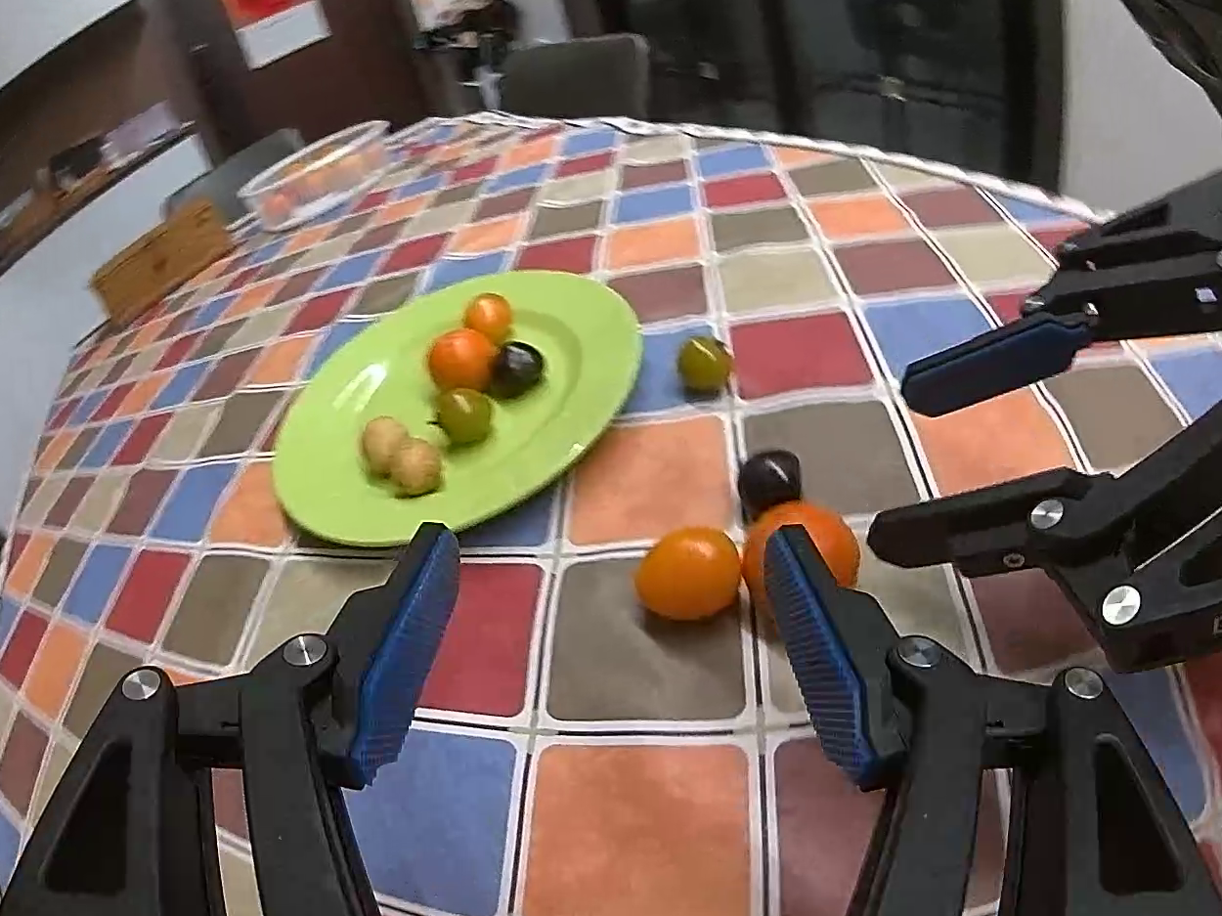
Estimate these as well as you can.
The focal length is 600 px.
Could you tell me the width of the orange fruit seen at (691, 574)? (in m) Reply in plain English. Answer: For the orange fruit seen at (691, 574), the width is 0.035 m.
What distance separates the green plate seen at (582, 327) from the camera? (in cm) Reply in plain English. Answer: Relative to the camera, the green plate seen at (582, 327) sits at a depth of 33.6 cm.
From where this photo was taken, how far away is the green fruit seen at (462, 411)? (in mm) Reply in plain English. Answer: The green fruit seen at (462, 411) lies at roughly 286 mm from the camera.
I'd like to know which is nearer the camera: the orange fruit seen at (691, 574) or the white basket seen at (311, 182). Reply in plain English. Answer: Weighing the orange fruit seen at (691, 574) against the white basket seen at (311, 182) for camera distance, the nearer is the orange fruit.
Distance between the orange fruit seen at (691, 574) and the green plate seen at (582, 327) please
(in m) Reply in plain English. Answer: Straight-line distance, the orange fruit seen at (691, 574) to the green plate seen at (582, 327): 0.181 m.
